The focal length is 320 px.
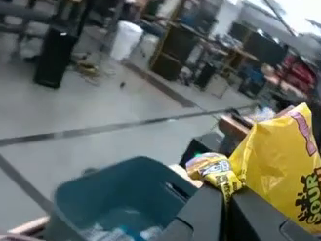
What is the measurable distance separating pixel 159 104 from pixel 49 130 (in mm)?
2121

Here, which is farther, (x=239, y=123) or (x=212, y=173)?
(x=239, y=123)

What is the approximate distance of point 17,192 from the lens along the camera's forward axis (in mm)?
1831

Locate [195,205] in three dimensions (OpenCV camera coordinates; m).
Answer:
(0.009, 0.022, 0.080)

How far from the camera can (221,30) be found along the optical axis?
5364 mm

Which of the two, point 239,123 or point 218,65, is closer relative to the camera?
point 239,123

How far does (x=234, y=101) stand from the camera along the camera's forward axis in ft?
18.37

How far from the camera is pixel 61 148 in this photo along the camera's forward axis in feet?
8.01

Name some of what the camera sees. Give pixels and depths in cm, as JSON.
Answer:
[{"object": "yellow candy packet", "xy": [284, 171], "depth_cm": 10.6}]

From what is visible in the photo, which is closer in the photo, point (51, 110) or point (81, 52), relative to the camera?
point (51, 110)

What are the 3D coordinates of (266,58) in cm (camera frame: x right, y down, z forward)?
(180.5, -103.9, 523.8)

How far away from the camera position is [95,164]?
2.42m

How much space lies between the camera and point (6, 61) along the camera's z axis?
3.46m

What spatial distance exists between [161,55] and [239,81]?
4.687 ft

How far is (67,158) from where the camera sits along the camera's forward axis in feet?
7.68

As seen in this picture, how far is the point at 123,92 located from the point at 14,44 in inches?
54.04

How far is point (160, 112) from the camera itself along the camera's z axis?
4.20m

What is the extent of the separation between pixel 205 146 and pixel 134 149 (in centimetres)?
90.4
